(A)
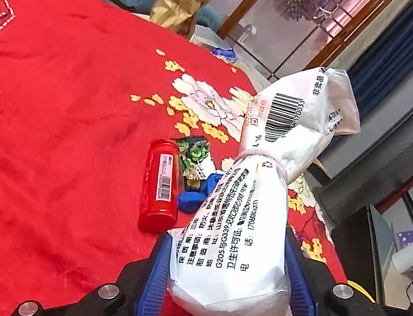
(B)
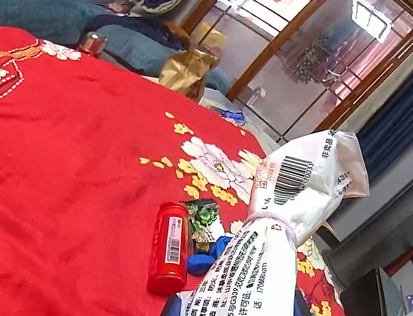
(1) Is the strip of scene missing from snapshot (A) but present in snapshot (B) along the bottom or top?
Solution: Top.
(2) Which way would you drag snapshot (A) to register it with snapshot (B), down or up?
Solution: Down.
